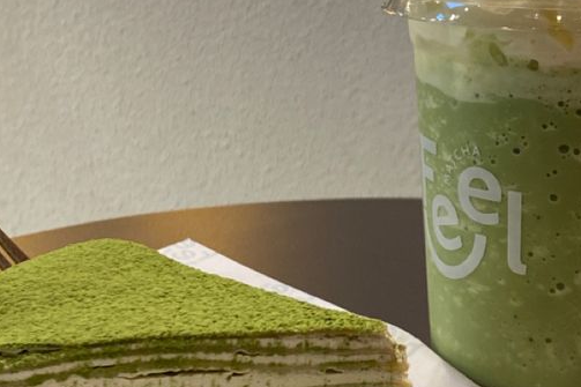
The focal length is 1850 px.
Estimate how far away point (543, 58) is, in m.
0.483
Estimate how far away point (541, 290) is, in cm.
49.6
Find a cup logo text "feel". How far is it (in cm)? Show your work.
Position in the image: (467, 202)
Edges: (421, 138), (513, 273)
Size in the image = sqrt((513 - 421)^2 + (273 - 138)^2) = 163 px
Actual size ≈ 4.5 cm
Depth = focal length * actual size / size in the image = 1850 * 4.5 / 163 = 51.1 cm
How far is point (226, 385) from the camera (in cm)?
44.0
